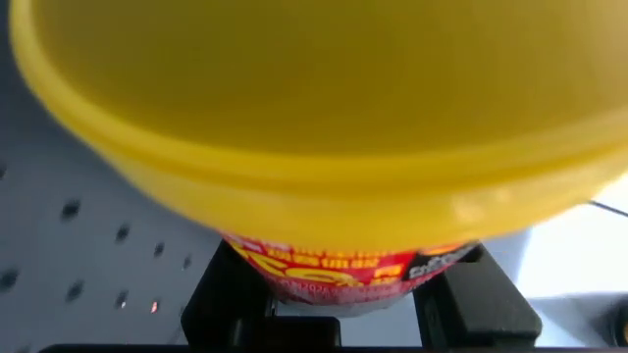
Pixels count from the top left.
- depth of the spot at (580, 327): 19.2 cm
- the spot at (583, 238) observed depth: 21.6 cm
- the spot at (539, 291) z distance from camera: 20.4 cm
